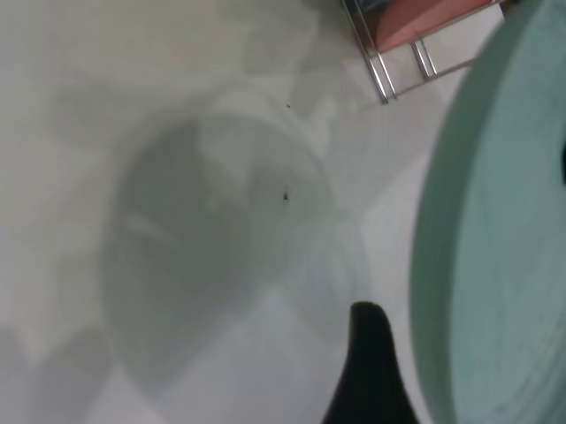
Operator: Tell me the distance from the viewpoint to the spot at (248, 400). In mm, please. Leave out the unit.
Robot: 297
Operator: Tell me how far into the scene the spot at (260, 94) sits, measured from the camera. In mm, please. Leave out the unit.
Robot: 346
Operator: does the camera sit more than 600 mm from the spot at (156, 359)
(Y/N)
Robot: N
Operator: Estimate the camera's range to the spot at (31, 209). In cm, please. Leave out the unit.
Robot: 23.3
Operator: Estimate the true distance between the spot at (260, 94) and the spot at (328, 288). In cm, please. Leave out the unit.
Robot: 13.5
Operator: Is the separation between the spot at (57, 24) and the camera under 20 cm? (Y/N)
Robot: N
